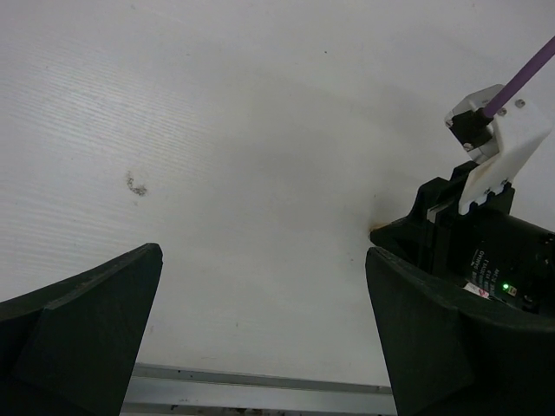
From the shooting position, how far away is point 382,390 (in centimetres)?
34.8

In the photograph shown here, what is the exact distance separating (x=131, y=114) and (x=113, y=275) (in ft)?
0.69

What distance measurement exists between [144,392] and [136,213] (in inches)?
5.70

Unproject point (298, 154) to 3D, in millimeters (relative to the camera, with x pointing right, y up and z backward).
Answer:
(24, 57, -328)

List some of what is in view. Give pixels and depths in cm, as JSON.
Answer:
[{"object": "table", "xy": [260, 104], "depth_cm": 31.8}, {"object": "silver-grey rail", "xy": [260, 381], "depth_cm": 30.5}]

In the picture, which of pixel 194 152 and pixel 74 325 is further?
pixel 194 152

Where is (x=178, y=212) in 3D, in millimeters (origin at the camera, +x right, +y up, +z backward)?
(-81, 1, -288)

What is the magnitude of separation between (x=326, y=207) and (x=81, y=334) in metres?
0.27

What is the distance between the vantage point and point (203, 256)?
0.29m

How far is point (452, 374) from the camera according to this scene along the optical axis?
77 mm

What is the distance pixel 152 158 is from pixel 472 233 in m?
0.26

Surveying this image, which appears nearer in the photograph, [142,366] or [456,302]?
[456,302]

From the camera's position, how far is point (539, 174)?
0.44 m

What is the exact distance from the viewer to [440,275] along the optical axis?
10.54 inches

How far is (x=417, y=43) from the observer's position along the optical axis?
386mm

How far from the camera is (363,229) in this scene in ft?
1.14

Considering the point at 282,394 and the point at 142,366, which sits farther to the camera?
the point at 282,394

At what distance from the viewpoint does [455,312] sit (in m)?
0.08
